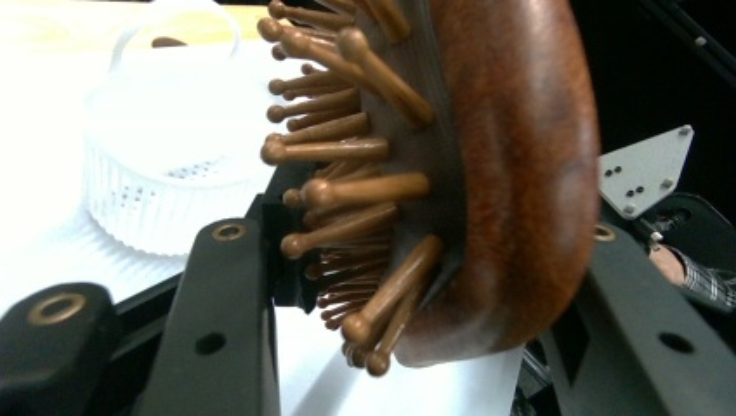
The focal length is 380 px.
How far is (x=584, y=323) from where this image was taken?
6.9 cm

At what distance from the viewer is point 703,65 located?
96.8 centimetres

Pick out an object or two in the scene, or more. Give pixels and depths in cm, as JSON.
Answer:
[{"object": "basket", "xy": [164, 189], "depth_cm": 20.6}, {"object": "hairbrush", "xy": [511, 174], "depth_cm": 5.4}]

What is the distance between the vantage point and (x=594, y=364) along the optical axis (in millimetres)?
66

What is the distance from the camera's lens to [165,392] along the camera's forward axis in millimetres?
50

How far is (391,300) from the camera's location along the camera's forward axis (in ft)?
0.236

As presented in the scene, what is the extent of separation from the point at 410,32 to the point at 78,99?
33.6 cm

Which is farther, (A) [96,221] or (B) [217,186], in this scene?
(A) [96,221]

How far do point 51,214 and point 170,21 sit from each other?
0.311 m

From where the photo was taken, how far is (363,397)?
27.9 cm

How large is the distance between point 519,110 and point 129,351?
0.249ft

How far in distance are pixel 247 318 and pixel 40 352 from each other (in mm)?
29

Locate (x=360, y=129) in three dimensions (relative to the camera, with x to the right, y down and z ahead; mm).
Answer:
(-2, -20, 93)

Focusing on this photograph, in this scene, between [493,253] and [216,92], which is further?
[216,92]

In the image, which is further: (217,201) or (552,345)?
(217,201)

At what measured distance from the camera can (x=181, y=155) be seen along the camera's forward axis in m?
0.314

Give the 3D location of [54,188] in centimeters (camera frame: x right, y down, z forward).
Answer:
(-21.0, -1.4, 25.0)

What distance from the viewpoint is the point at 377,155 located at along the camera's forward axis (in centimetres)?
8.5
